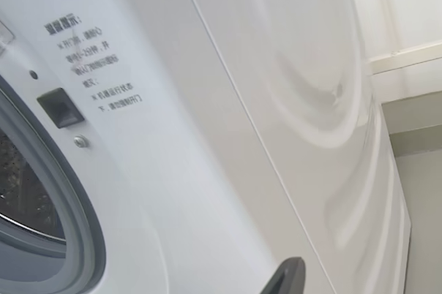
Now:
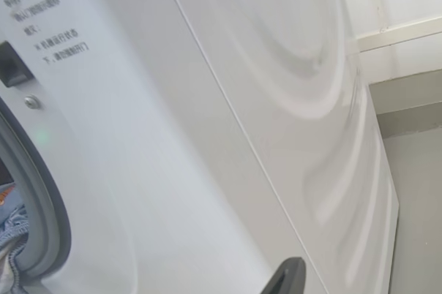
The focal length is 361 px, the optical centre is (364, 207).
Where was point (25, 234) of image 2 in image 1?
[63, 257]
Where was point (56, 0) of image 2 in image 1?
[115, 58]
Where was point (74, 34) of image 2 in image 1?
[129, 87]
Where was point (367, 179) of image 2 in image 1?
[382, 201]
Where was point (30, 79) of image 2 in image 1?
[81, 121]
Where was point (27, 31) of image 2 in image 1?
[86, 83]
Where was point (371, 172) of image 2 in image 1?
[385, 194]
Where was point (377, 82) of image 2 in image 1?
[388, 101]
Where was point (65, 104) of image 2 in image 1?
[115, 146]
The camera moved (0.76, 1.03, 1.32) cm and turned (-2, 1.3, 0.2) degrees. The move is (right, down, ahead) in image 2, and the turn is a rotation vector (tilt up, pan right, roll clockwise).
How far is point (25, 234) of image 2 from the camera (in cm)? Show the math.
Match in image 1: (63, 257)
Lens distortion: too large to triangulate
Depth ≈ 26.0 cm
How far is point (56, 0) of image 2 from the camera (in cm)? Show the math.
Match in image 1: (115, 58)
Lens distortion: too large to triangulate
Depth ≈ 12.7 cm
